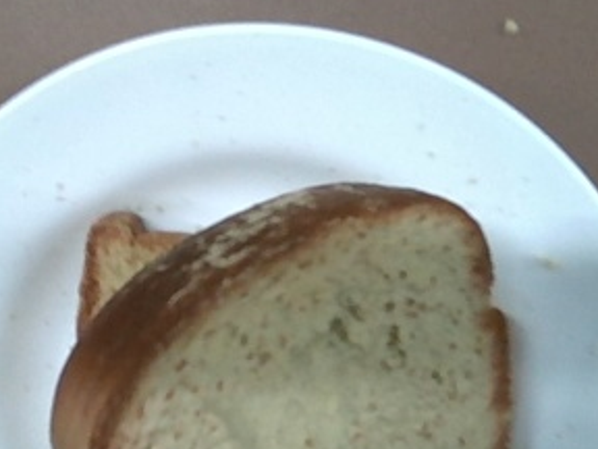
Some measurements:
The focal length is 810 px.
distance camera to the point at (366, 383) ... 0.165 meters.
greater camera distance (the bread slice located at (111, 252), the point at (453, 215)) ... The bread slice located at (111, 252).
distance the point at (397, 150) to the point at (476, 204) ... 0.025 meters.
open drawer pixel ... Open drawer not visible.
